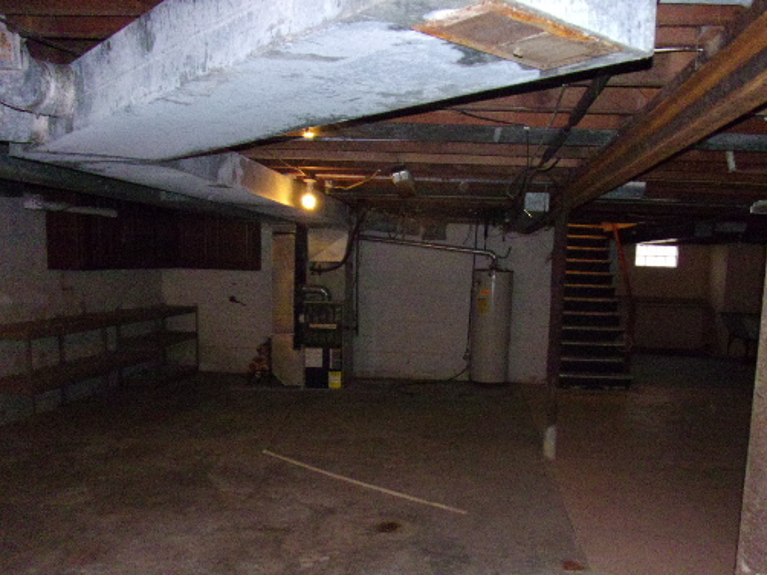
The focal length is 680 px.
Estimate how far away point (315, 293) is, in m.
8.16
